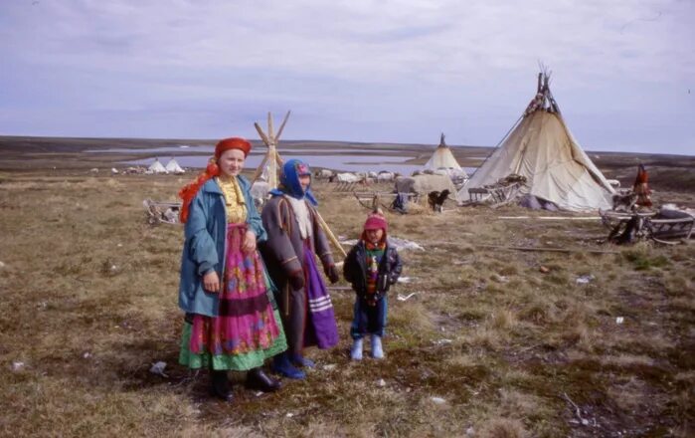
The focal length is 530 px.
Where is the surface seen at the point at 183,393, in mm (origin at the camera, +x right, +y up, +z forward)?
(-1244, -1323, 4055)

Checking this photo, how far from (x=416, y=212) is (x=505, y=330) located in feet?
35.0

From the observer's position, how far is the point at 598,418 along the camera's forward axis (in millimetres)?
3799

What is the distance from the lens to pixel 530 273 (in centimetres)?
831

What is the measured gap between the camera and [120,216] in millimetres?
14562

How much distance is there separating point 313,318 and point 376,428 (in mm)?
1015

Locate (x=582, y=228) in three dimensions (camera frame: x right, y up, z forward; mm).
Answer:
(5872, -236, 13383)

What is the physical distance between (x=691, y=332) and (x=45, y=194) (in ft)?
74.8

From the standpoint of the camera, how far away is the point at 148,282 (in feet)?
24.2

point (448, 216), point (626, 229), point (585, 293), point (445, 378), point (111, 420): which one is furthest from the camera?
point (448, 216)

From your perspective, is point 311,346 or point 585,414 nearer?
point 585,414

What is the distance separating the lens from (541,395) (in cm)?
412

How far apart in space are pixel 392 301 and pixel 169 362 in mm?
2894

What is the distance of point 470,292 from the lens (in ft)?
23.5

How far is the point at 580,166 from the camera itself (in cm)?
1827

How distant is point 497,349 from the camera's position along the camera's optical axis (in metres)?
5.09

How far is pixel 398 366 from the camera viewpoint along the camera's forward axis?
4633mm

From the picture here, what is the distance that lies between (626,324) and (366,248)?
10.9 ft

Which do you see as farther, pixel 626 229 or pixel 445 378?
pixel 626 229

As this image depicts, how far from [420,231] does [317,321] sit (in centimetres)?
865

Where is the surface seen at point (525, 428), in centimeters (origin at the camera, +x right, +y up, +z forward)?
(121, -142, 363)

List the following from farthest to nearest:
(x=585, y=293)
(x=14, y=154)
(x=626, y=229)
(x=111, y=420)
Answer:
(x=14, y=154)
(x=626, y=229)
(x=585, y=293)
(x=111, y=420)

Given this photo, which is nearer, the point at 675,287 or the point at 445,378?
the point at 445,378
